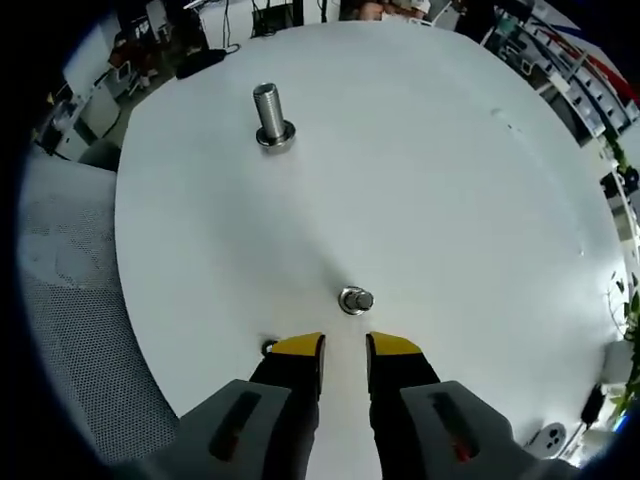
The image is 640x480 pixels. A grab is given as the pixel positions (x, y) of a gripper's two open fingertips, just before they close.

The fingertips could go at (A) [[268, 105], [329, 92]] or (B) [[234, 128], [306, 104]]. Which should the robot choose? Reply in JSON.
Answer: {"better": "B", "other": "finger_hits_object"}

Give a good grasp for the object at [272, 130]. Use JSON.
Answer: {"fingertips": [[238, 127], [303, 106]]}

